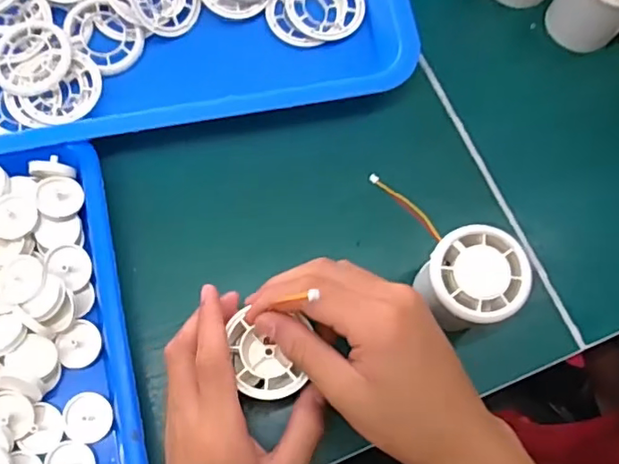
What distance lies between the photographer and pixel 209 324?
31.2 cm

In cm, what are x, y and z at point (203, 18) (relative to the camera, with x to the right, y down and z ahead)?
(-8.1, -15.6, 43.9)

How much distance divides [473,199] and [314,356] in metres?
0.196

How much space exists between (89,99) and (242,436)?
0.259 metres

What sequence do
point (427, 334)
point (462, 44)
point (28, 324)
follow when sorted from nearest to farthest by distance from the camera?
1. point (427, 334)
2. point (28, 324)
3. point (462, 44)

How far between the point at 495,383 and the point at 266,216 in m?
0.208

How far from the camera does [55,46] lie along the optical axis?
1.326 feet

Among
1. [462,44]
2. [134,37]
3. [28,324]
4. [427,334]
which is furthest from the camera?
[462,44]

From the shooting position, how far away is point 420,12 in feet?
1.599

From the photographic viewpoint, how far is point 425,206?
44.1 centimetres

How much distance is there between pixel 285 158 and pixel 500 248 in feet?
0.599

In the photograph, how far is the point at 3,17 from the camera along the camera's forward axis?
41.5 cm

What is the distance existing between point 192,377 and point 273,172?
7.85 inches

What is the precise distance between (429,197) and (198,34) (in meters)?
0.210

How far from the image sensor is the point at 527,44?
18.87 inches

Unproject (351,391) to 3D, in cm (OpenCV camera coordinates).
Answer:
(2.1, 8.2, 28.4)

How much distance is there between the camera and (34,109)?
39.4 centimetres

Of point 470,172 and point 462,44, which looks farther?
point 462,44

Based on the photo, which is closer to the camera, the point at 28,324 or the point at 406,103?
the point at 28,324

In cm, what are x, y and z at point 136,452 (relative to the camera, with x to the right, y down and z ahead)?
(-10.4, 13.2, 31.8)

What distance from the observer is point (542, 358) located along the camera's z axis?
15.34 inches

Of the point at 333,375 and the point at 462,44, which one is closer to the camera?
the point at 333,375

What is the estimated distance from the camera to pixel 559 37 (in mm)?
470
